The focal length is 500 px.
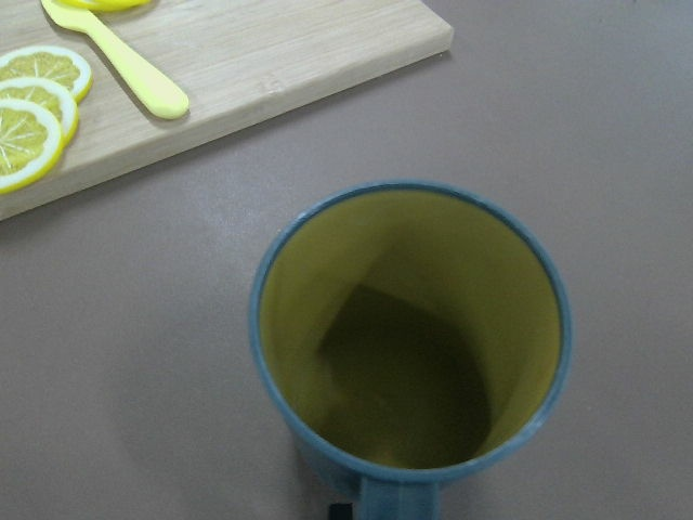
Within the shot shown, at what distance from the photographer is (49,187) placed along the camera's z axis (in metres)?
0.251

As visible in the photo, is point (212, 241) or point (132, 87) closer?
point (212, 241)

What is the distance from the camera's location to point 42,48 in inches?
11.53

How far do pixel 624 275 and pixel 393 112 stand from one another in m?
0.167

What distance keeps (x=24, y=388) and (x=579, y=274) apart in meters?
0.269

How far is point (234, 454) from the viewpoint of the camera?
20.3 cm

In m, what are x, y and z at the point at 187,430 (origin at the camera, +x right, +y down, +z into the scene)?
(-0.065, 0.069, 0.207)

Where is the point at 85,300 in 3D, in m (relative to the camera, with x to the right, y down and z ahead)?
(-0.121, 0.017, 0.233)

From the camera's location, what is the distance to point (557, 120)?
33.4cm

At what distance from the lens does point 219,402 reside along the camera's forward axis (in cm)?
21.4

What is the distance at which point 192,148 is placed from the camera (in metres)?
0.289

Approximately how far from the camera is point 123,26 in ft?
1.036

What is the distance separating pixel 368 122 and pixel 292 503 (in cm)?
22.0

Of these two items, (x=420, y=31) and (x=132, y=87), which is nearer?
(x=132, y=87)

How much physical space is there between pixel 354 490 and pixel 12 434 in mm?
148

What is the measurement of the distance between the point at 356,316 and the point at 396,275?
3.0 cm

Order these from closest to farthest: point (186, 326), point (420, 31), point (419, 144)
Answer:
point (186, 326)
point (419, 144)
point (420, 31)

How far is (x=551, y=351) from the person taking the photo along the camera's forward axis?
13.8 cm

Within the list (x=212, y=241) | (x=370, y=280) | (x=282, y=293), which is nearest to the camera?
(x=282, y=293)

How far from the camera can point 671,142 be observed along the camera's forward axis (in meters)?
0.334

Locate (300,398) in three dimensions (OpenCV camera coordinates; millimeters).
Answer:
(-19, 55, 207)

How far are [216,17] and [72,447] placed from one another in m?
0.270

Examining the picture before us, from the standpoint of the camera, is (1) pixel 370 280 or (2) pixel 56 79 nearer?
(1) pixel 370 280
